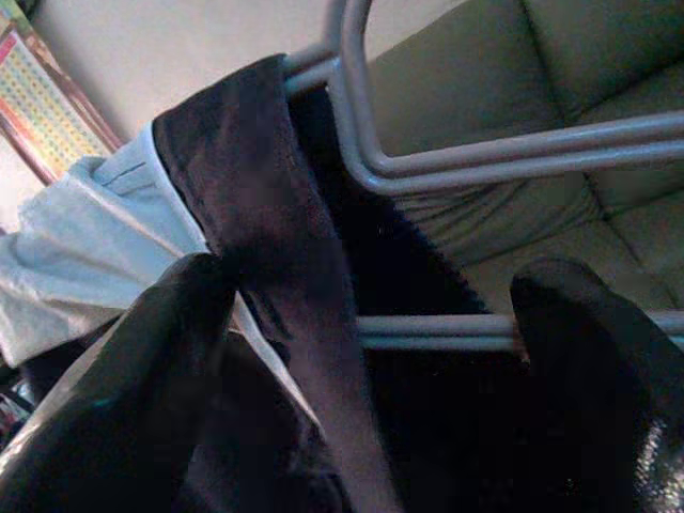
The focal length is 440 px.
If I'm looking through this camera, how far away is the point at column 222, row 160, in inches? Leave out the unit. 3.9
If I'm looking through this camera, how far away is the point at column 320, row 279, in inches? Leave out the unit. 3.8
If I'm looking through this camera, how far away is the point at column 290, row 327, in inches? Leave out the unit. 4.1
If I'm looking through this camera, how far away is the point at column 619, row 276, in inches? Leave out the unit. 26.3
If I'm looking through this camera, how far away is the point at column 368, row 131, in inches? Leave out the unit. 3.8
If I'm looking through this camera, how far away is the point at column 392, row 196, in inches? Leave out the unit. 3.8
